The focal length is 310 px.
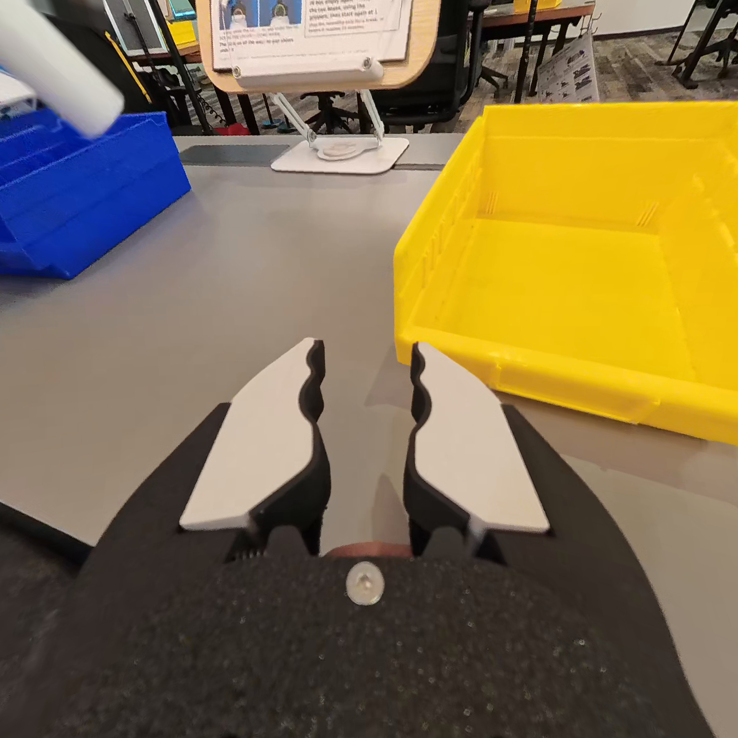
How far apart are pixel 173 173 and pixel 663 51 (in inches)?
235.60

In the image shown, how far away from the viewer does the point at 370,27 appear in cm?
38.2

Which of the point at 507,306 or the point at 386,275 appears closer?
the point at 507,306

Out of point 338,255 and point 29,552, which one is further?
point 338,255

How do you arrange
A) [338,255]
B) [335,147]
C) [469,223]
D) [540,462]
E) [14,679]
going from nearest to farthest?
[540,462] < [14,679] < [469,223] < [338,255] < [335,147]

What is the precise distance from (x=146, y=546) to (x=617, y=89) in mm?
4573

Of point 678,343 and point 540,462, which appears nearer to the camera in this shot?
point 540,462

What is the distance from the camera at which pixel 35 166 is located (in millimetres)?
476

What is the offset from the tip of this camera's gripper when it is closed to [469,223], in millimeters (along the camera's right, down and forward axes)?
(107, -144, 186)

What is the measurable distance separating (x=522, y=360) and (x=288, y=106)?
1.927 ft

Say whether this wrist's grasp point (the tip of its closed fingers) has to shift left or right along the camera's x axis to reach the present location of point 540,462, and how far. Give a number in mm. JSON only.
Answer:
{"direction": "right", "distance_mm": 42}

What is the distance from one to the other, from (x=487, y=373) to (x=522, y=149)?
28.2cm

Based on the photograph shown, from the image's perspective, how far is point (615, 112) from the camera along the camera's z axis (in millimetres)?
283

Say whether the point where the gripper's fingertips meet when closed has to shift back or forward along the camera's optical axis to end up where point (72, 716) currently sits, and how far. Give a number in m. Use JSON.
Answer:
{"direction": "back", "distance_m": 0.106}

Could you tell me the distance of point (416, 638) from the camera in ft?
0.14

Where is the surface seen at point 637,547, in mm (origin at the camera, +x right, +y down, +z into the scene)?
(138, 91, 158)

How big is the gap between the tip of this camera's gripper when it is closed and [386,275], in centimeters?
20.6

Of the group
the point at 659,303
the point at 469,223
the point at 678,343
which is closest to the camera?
the point at 678,343

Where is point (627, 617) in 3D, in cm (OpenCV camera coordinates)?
(4.1, 3.9, 4.9)

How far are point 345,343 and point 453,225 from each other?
13.8 centimetres

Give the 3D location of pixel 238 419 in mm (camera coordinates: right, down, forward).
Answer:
(-36, 14, 85)

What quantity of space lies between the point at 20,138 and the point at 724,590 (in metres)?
0.87

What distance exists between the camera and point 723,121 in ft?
0.86

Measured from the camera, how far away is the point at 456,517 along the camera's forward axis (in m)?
0.07

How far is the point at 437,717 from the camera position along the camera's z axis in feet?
0.12

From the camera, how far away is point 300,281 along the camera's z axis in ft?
1.10

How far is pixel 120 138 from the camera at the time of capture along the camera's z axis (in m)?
0.40
